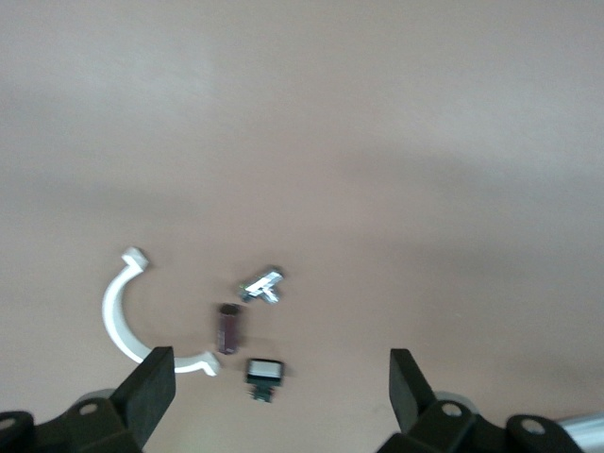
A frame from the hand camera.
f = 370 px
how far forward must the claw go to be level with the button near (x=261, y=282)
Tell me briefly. Roughly 295 mm.
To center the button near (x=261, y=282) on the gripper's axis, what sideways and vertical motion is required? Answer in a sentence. The gripper should go 44 mm left and 29 mm down.
